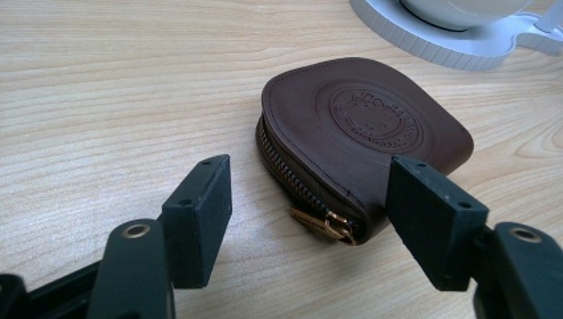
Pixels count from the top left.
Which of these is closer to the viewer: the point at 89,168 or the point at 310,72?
point at 89,168

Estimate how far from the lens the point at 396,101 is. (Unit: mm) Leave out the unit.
155

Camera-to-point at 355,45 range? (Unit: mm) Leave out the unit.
237

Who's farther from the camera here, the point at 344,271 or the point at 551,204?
point at 551,204

